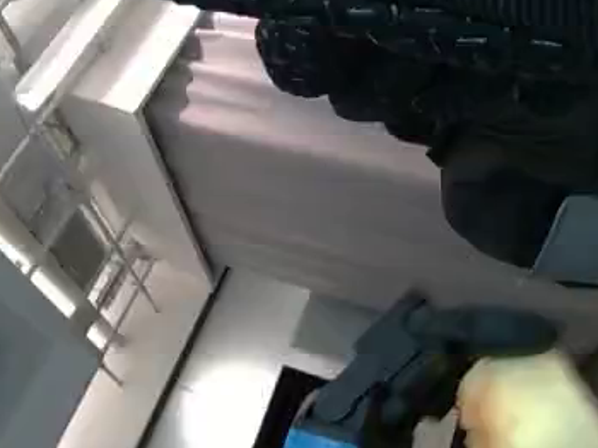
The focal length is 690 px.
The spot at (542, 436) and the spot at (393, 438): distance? approx 6.0 cm
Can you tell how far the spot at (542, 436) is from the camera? Approximately 27.4 cm.
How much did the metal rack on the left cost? I can't tell from the photo what the rack cost.
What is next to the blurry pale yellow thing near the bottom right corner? A dark, blurry object is next to the pale yellow thing.
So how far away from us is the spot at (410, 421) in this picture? Around 29.0 cm.
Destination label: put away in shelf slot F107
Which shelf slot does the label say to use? The label says to use shelf slot F107.
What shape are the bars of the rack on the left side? The bars are long, thin and mostly straight.
